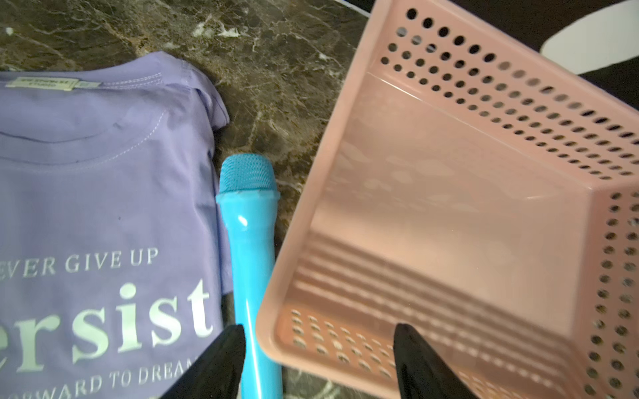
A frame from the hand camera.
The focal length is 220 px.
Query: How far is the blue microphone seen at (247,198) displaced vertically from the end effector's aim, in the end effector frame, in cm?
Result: It's 1.9 centimeters up.
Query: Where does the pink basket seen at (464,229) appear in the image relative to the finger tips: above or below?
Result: The pink basket seen at (464,229) appears above the finger tips in the image.
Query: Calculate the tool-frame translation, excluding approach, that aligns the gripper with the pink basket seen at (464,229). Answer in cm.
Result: You'd move 15.4 centimeters to the right and 3.8 centimeters down.
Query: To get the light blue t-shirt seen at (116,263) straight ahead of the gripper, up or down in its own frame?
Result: You'd move down.
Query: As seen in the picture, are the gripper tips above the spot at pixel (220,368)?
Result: Yes.
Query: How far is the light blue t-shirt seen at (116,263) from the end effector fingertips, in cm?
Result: 17.4 centimeters from the fingertips.
